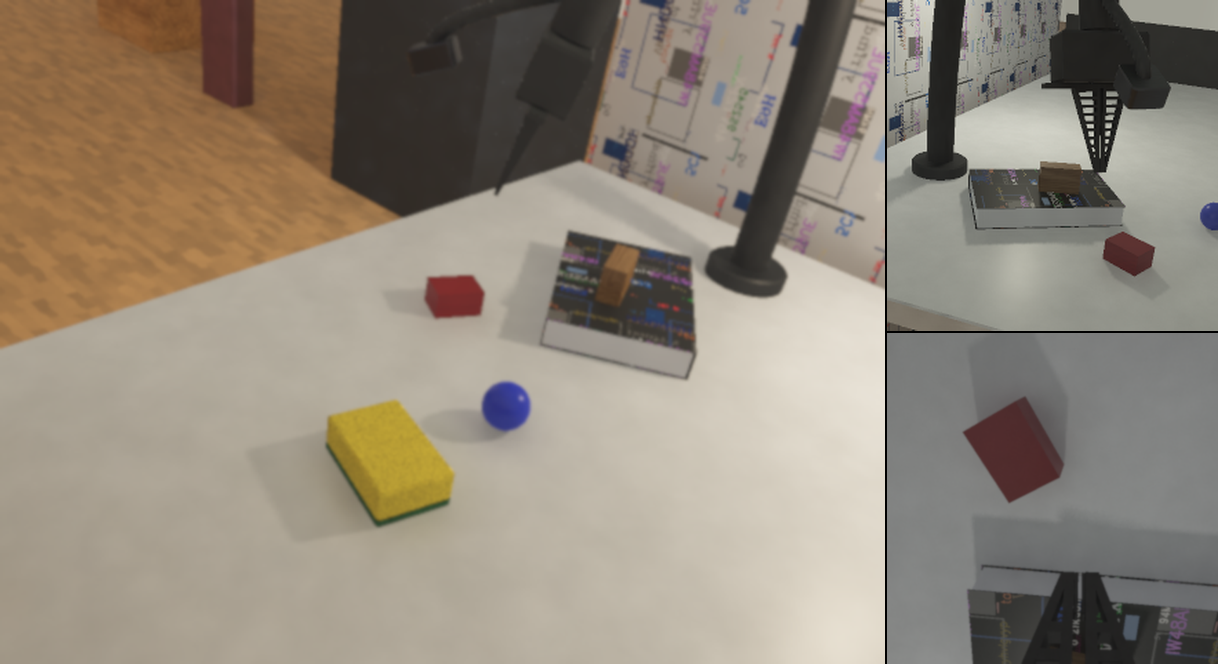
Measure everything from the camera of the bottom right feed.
Q1. how far away is the block at (1016, 450) from the camera in this shot
Use cm. No need to be exact. Reply in plain English.
A1. The camera's distance to the block at (1016, 450) comes out to 19 centimeters.

Q2. Is the point at (1169, 452) nearer to the point the photo was taken from than the point at (914, 660)? Answer yes or no.
A2. Yes.

Q3. What's the depth of the point at (1012, 350) in this frame in cm? No need to be exact. Reply in plain English.
A3. Looking through the camera, the point at (1012, 350) is about 20 centimeters away.

Q4. Let me check the distance from the block at (1016, 450) to the point at (914, 660). Use cm. No need to be exact. Reply in plain English.
A4. The point at (914, 660) lies at a distance from the block at (1016, 450) of about 22 centimeters.

Q5. how far the point at (1012, 350) from the point at (906, 566)
Use cm. No need to be exact. Reply in plain English.
A5. The real-world distance between the point at (1012, 350) and the point at (906, 566) is approximately 17 centimeters.

Q6. which is nearer, the point at (906, 566) or the point at (951, 453)
Reply in plain English.
A6. In the comparison between the point at (906, 566) and the point at (951, 453), the closer to the camera is the point at (951, 453).

Q7. What depth does the camera see the point at (1043, 411) at in cm? No need to be exact. Reply in plain English.
A7. The point at (1043, 411) has a depth from the camera of 21 centimeters.

